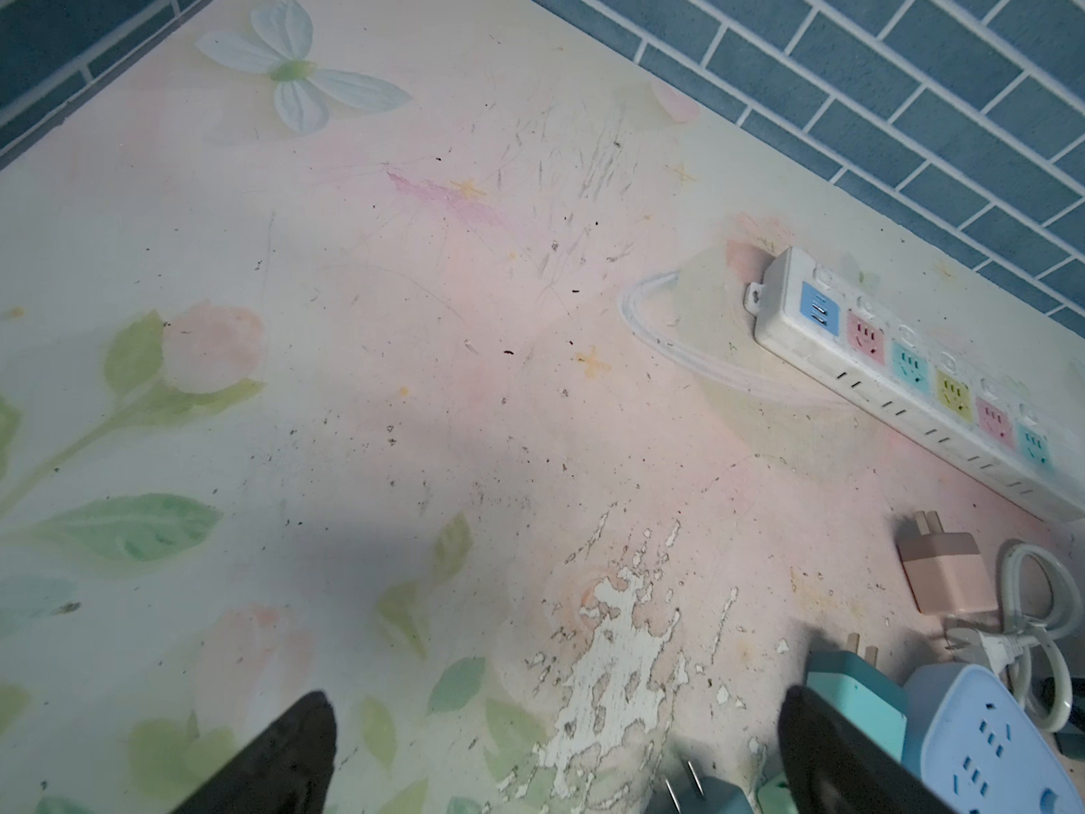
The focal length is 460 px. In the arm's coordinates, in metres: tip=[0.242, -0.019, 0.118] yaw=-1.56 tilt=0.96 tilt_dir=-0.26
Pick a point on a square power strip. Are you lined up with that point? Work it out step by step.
Square power strip: at (835, 334)
Going straight down, the gripper lands at: (461, 680)
Gap right in the picture ≈ 0.237 m
Gap up in the picture ≈ 0.199 m
Picture right, in the arm's axes = (cos(yaw), sin(yaw)) = (cos(-1.56), sin(-1.56)) = (0.011, -1.000)
Picture up, in the arm's axes = (-sin(yaw), cos(yaw)) = (1.000, 0.011)
Move = gap right × picture right + gap up × picture up = 0.237 × (0.011, -1.000) + 0.199 × (1.000, 0.011) = (0.202, -0.235) m
New position = tip + move = (0.242, -0.019) + (0.202, -0.235) = (0.444, -0.254) m
Length of the move = √(0.202² + (-0.235)²) = 0.310 m
Lined up (within 0.02 m)? 0.310 ≥ 0.02, so no
